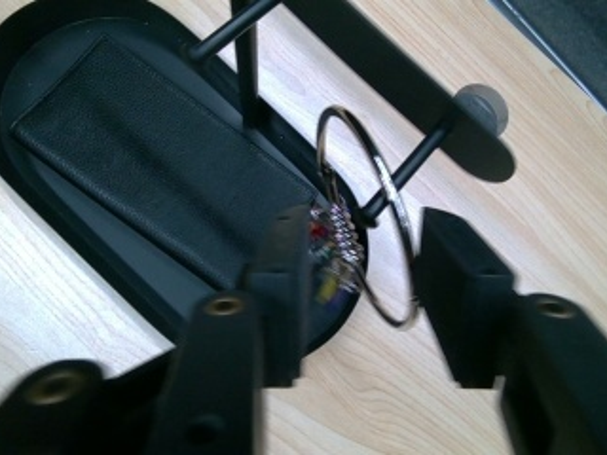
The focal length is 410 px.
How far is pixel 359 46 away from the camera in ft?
0.439

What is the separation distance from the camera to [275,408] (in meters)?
0.287

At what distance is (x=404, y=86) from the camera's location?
13.3cm

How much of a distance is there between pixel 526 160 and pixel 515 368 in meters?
0.316

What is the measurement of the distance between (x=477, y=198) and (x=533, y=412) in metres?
0.289

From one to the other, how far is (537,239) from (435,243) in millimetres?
287

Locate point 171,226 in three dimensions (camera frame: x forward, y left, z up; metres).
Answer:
(0.280, 0.087, 0.001)

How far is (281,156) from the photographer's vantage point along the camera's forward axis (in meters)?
0.310

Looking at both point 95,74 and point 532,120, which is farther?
point 532,120

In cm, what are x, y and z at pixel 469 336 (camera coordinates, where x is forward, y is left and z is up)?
(7.4, -3.1, -2.0)

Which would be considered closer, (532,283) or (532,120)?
(532,283)

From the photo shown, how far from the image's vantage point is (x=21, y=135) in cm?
28.0

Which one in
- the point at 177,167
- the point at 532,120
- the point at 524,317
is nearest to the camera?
the point at 524,317

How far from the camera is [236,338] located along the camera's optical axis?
0.065 m

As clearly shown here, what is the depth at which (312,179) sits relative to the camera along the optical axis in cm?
30.8

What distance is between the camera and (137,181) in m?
0.282

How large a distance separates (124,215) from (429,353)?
9.31 inches

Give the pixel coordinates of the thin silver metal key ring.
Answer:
[367, 217]
